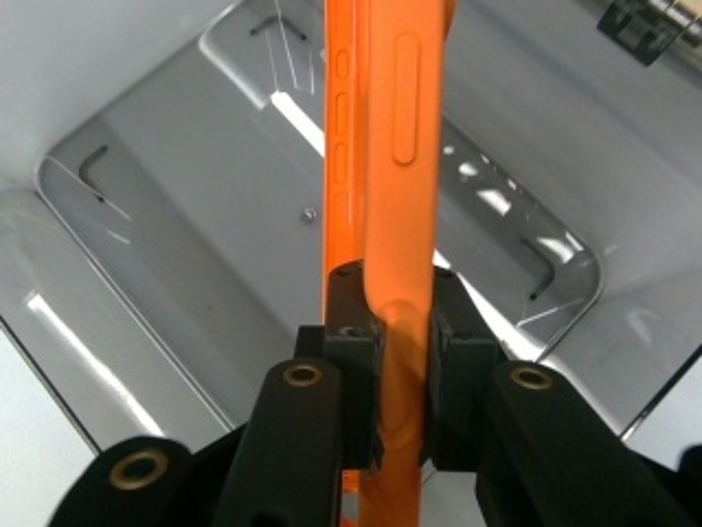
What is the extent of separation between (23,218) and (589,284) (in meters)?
0.258

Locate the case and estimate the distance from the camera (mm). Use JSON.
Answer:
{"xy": [393, 165], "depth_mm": 74}

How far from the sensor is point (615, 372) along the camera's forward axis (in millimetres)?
200

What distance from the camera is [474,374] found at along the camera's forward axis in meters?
0.073

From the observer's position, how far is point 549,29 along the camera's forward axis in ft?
0.785

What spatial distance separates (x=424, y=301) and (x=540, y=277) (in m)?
0.147

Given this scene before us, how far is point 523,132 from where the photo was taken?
0.741 ft

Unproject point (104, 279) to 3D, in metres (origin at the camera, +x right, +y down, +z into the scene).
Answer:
(-0.110, 0.007, 0.210)

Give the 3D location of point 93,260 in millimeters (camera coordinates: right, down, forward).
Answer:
(-116, -1, 212)

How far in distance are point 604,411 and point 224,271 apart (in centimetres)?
17.0

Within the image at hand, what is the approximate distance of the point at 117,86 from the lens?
23.3cm

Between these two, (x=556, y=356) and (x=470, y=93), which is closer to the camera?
(x=556, y=356)

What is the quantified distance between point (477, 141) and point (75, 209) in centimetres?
18.9

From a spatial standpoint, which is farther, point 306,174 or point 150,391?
point 306,174

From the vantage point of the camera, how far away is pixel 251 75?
0.234m

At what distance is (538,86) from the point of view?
23.2cm

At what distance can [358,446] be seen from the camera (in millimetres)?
75

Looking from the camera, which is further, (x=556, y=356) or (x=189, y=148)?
(x=189, y=148)
